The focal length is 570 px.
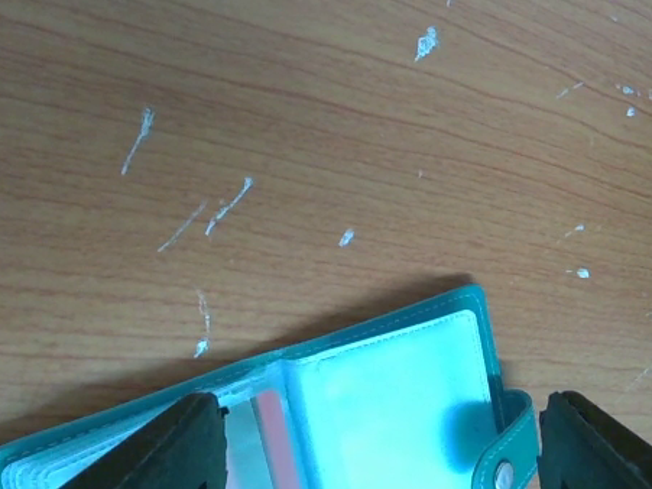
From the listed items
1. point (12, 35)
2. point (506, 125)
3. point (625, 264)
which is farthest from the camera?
point (625, 264)

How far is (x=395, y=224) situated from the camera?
0.185 metres

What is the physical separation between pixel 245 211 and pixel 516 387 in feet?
0.393

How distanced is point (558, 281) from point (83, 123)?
17.1 centimetres

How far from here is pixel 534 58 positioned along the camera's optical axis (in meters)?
0.202

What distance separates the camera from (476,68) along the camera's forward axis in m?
0.193

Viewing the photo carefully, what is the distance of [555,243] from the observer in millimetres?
211

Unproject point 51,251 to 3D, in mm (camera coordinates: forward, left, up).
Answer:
(149, 69, -1)

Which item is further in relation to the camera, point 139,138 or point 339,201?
point 339,201

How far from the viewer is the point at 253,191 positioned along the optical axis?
0.167m

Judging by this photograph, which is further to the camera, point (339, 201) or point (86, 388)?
point (339, 201)

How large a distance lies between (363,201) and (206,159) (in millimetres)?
50

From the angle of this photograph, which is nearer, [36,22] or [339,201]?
[36,22]

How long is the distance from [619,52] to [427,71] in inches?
3.71

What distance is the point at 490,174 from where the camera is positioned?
198 millimetres

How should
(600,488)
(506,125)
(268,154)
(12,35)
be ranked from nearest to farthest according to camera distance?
(600,488) < (12,35) < (268,154) < (506,125)

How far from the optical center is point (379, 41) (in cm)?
17.9

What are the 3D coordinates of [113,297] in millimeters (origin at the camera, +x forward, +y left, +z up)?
(155, 56, -14)

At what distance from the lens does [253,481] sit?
0.521 feet

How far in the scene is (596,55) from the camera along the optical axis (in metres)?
0.214

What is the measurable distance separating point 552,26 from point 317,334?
14.5 centimetres

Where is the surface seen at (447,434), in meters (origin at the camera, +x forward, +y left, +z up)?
(0.177, -0.038, -0.060)

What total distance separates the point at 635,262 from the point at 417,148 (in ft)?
0.376
